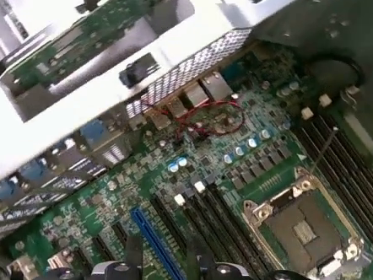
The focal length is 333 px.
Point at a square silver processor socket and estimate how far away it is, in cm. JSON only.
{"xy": [303, 226], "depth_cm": 29.2}
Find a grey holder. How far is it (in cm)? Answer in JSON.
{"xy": [36, 101], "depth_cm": 30.9}
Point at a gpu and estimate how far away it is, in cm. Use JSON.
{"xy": [92, 28], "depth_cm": 26.8}
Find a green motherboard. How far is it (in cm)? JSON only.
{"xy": [226, 180], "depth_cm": 29.9}
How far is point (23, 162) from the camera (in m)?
0.156
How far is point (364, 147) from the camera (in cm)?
30.0
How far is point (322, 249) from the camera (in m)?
0.289
